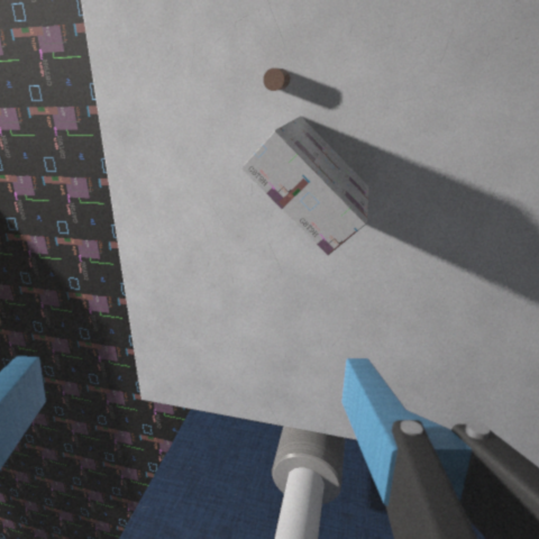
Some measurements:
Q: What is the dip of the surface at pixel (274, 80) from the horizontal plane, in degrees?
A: 0
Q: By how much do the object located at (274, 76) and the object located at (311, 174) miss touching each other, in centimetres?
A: 2.8
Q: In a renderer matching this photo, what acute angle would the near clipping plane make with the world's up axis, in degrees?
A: 63
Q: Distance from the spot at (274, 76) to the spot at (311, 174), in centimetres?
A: 11.8
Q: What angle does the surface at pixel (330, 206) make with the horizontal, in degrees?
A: 0
